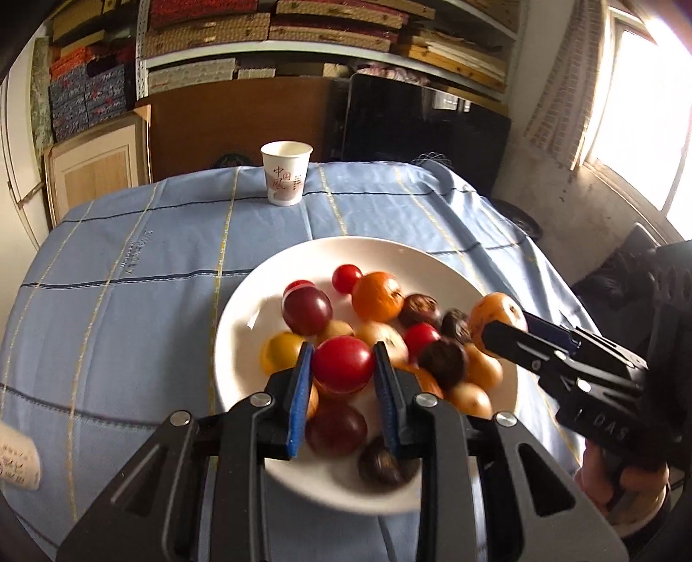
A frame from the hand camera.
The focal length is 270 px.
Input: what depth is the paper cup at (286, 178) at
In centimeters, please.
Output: around 34.1 centimeters
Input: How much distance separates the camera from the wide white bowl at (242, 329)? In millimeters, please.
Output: around 197 millimeters
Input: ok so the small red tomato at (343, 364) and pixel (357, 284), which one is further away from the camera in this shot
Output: pixel (357, 284)
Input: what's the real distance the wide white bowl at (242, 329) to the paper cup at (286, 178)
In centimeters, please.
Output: around 23.2 centimeters
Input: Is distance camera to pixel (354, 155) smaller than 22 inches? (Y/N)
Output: N
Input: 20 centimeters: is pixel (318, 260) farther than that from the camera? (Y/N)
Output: Y
